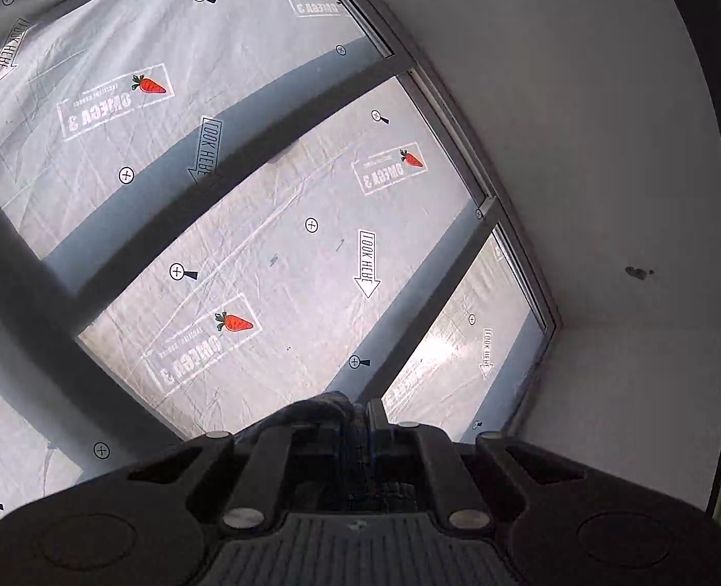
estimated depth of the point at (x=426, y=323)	84.2 centimetres
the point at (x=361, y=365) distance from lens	76.6 centimetres
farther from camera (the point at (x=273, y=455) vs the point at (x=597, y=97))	The point at (x=597, y=97)
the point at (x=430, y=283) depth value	87.2 centimetres
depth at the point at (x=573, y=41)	57.3 centimetres
